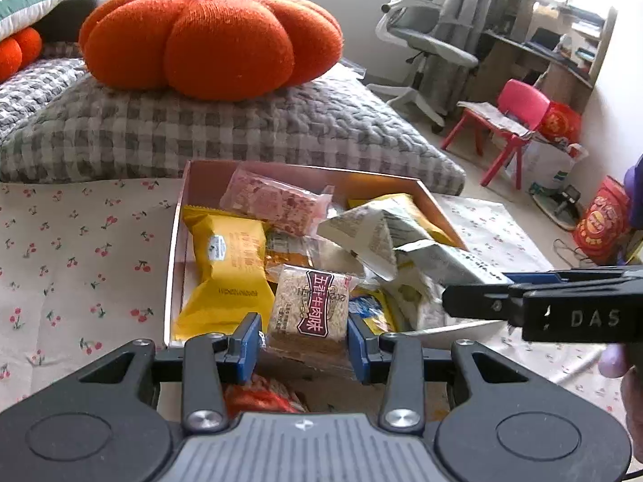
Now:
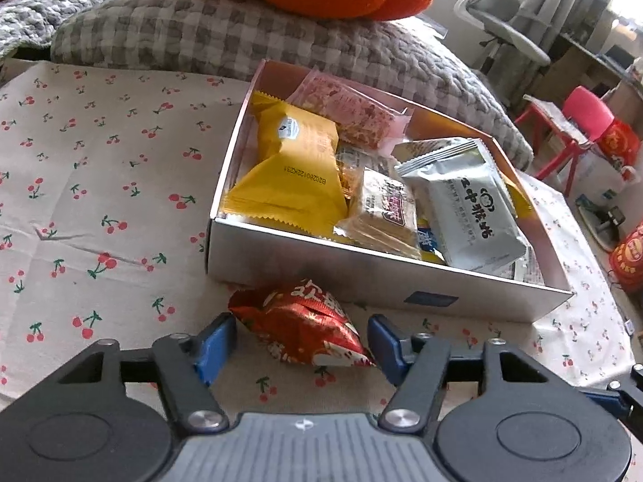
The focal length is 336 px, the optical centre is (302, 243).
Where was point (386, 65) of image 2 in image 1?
[305, 133]
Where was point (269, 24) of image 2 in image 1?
[189, 117]
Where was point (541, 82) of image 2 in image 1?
[473, 83]
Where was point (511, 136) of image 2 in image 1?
[439, 167]
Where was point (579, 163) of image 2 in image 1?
[524, 154]
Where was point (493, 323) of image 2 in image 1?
hidden
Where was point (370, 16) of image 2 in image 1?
[282, 87]
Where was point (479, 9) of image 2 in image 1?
[400, 27]
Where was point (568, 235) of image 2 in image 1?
[512, 246]
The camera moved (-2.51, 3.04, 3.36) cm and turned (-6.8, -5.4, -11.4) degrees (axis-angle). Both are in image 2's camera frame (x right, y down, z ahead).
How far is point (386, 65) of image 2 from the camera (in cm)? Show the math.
In image 1: (305, 133)
Lens distortion: too large to triangulate
Depth ≈ 32.9 cm
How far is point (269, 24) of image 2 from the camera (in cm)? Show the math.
In image 1: (189, 117)
Lens distortion: too large to triangulate
Depth ≈ 29.9 cm
